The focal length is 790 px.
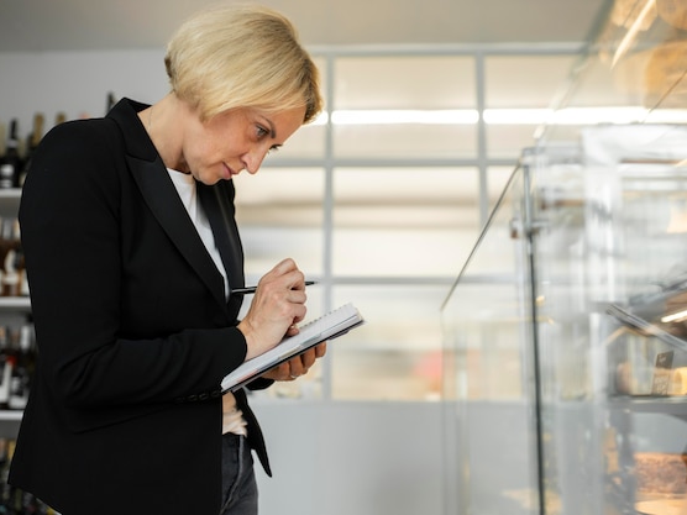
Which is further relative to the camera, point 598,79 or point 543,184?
point 543,184

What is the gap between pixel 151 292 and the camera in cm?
77

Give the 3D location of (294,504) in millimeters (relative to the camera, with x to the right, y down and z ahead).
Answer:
(-186, 940, 3004)

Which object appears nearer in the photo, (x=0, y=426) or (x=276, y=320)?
(x=276, y=320)

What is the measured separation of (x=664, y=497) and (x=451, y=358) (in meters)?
1.72

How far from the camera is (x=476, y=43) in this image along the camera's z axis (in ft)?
11.2

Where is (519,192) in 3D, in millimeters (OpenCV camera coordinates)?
(301, -112, 1343)

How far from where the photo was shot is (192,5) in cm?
314

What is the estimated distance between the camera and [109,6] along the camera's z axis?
124 inches

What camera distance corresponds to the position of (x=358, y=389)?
3105mm

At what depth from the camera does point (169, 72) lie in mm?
862

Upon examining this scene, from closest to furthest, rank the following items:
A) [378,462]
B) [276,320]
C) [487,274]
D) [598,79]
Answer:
[276,320], [598,79], [487,274], [378,462]

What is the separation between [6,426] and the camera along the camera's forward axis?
3.18 metres

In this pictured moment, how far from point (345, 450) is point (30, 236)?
2479 millimetres

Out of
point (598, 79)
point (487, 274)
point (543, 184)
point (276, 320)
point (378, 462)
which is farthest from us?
point (378, 462)

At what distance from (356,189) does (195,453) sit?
2.62 meters

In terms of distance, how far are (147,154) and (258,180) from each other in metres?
2.56

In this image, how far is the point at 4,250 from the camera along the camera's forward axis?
323 centimetres

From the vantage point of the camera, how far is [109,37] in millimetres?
3390

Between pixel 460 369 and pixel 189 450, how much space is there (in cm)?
163

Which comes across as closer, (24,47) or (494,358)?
(494,358)

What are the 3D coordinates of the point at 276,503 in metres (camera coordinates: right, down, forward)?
(-0.26, 0.93, 3.00)

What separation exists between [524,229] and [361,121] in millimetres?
2162
